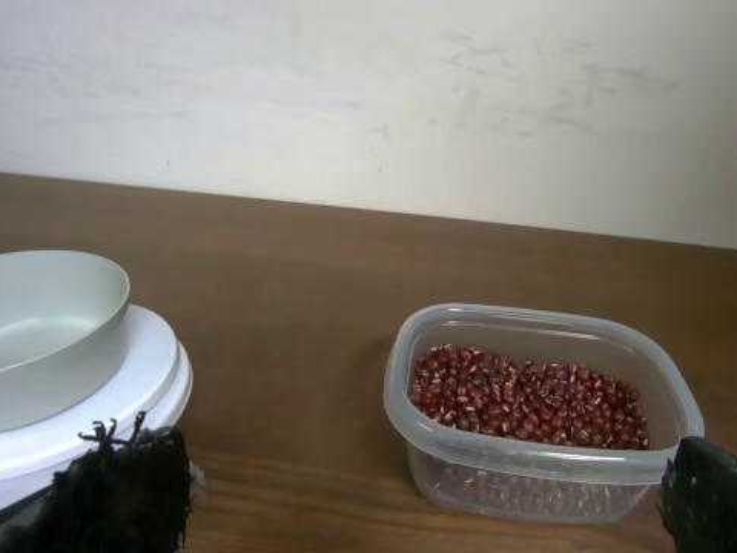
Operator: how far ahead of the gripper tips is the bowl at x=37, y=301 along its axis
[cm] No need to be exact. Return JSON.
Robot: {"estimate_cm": 20}
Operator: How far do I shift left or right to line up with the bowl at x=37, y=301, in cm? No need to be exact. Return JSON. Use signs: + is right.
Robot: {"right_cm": -25}
